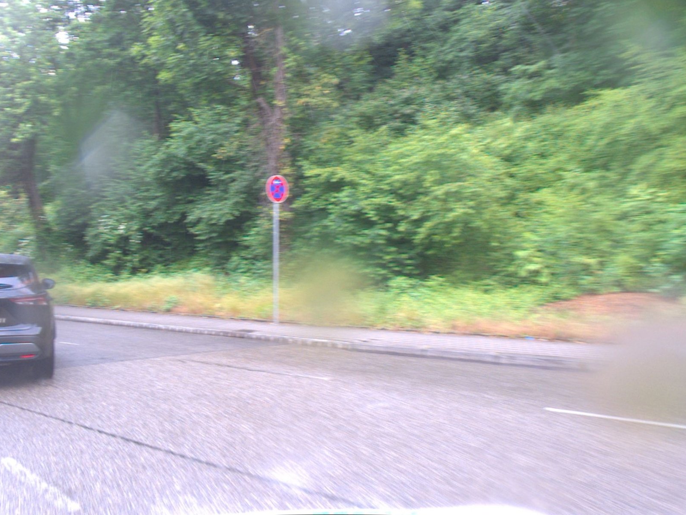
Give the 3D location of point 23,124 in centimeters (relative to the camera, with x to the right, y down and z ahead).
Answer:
(-1179, -466, 2530)

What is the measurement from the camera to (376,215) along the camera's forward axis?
1732cm

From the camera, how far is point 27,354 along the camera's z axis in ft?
25.9

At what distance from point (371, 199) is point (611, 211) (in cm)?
572

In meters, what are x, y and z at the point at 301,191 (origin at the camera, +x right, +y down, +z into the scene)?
(-1.30, -1.97, 21.61)

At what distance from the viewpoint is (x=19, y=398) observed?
7706 millimetres

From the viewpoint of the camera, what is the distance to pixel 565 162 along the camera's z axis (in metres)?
19.7

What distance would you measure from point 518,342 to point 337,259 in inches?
316

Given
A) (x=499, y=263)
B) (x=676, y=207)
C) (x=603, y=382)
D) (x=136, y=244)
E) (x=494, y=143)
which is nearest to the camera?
(x=603, y=382)

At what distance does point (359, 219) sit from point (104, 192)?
1565cm

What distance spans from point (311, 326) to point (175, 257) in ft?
40.2

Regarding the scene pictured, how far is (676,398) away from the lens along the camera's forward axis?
770 centimetres

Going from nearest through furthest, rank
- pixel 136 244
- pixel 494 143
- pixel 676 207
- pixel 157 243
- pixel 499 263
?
1. pixel 676 207
2. pixel 499 263
3. pixel 494 143
4. pixel 136 244
5. pixel 157 243

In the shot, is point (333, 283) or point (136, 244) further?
point (136, 244)

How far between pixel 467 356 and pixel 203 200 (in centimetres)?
1544

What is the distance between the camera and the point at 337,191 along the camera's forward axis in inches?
761

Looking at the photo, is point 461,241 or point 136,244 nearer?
point 461,241

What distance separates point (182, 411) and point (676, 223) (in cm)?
1137

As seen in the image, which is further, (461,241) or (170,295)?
(170,295)

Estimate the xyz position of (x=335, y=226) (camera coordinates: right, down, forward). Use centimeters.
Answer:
(-18, -74, 1762)

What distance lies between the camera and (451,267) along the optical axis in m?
18.9

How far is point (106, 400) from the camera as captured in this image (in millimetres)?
7590

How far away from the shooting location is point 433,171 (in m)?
16.3
